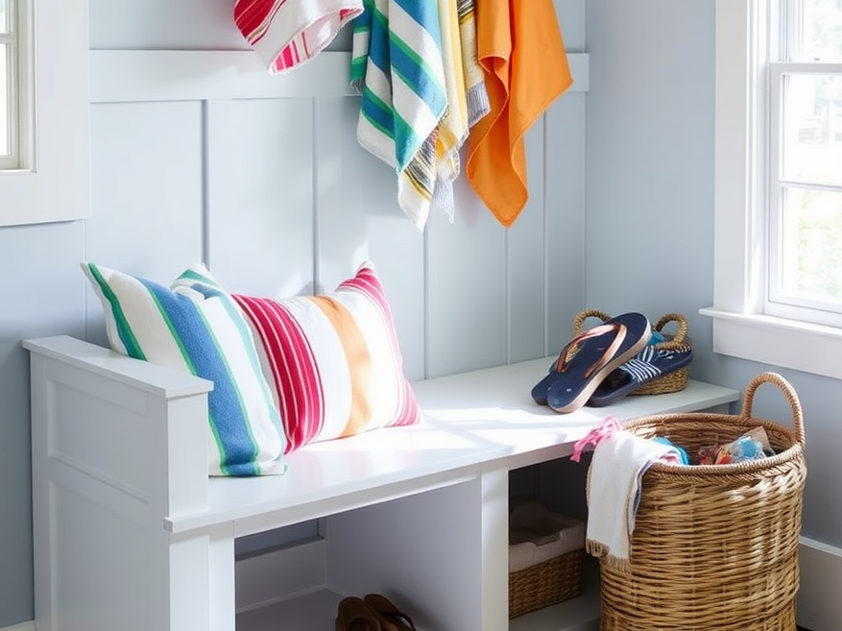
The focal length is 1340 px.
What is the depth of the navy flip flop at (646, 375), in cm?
302.7
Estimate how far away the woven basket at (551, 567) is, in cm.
297.9
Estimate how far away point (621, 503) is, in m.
2.590
